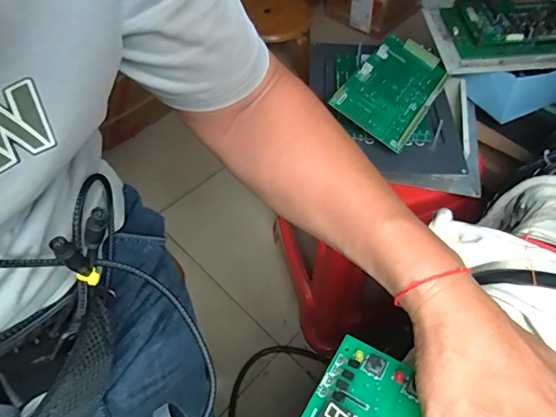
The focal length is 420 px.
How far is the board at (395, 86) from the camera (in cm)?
61.5
